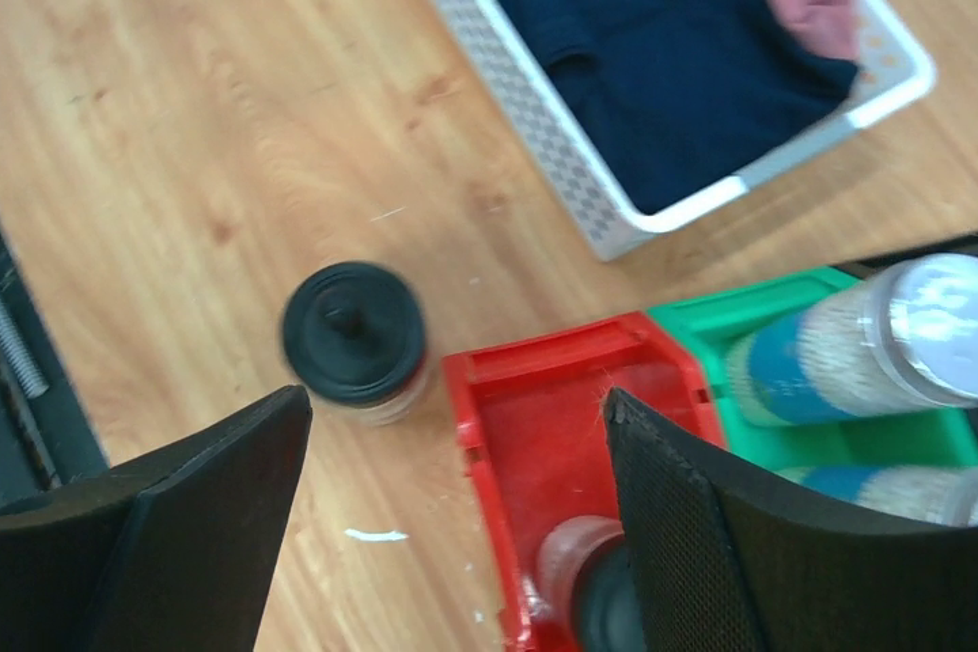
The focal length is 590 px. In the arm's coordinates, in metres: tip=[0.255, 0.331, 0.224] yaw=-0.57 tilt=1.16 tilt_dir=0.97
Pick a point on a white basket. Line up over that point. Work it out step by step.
White basket: pixel (897, 78)
Where the gripper would land: (435, 456)
Error right in the image ≈ 0.263 m
Error up in the image ≈ 0.214 m
Image right, in the arm's axes = (cos(yaw), sin(yaw)) = (cos(-0.57), sin(-0.57)) = (0.842, -0.540)
Image up, in the arm's axes = (-sin(yaw), cos(yaw)) = (0.540, 0.842)
Move = error right × image right + error up × image up = 0.263 × (0.842, -0.540) + 0.214 × (0.540, 0.842) = (0.337, 0.038) m
Goal = tip + move = (0.255, 0.331) + (0.337, 0.038) = (0.592, 0.369) m
Distance to move = √(0.337² + 0.038²) = 0.339 m
Lined up to begin with (within 0.02 m)? 0.339 ≥ 0.02, so no
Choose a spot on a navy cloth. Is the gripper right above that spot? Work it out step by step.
Navy cloth: pixel (689, 82)
Where the gripper would land: (435, 456)
Error right in the image ≈ 0.146 m
Error up in the image ≈ 0.218 m
Image right, in the arm's axes = (cos(yaw), sin(yaw)) = (cos(-0.57), sin(-0.57)) = (0.842, -0.540)
Image up, in the arm's axes = (-sin(yaw), cos(yaw)) = (0.540, 0.842)
Move = error right × image right + error up × image up = 0.146 × (0.842, -0.540) + 0.218 × (0.540, 0.842) = (0.241, 0.105) m
Goal = tip + move = (0.255, 0.331) + (0.241, 0.105) = (0.496, 0.436) m
Distance to move = √(0.241² + 0.105²) = 0.263 m
Lined up (within 0.02 m)? 0.263 ≥ 0.02, so no
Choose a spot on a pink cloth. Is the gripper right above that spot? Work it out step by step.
Pink cloth: pixel (812, 26)
Where the gripper would land: (435, 456)
Error right in the image ≈ 0.208 m
Error up in the image ≈ 0.235 m
Image right, in the arm's axes = (cos(yaw), sin(yaw)) = (cos(-0.57), sin(-0.57)) = (0.842, -0.540)
Image up, in the arm's axes = (-sin(yaw), cos(yaw)) = (0.540, 0.842)
Move = error right × image right + error up × image up = 0.208 × (0.842, -0.540) + 0.235 × (0.540, 0.842) = (0.302, 0.086) m
Goal = tip + move = (0.255, 0.331) + (0.302, 0.086) = (0.557, 0.417) m
Distance to move = √(0.302² + 0.086²) = 0.314 m
Lined up (within 0.02 m)? 0.314 ≥ 0.02, so no
